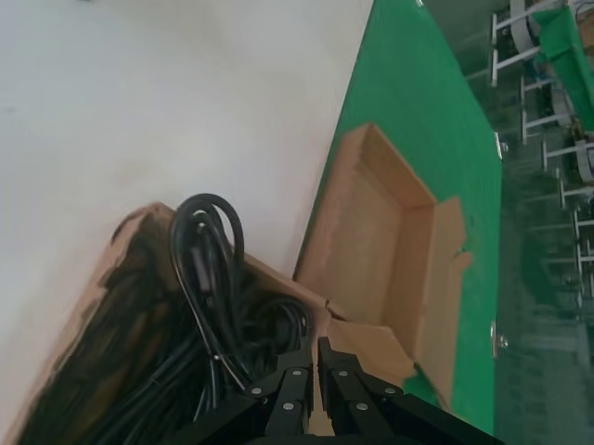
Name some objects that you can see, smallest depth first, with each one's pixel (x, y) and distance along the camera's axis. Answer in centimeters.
open cardboard box: [67, 371], 20.9 cm
open cardboard box: [380, 248], 51.0 cm

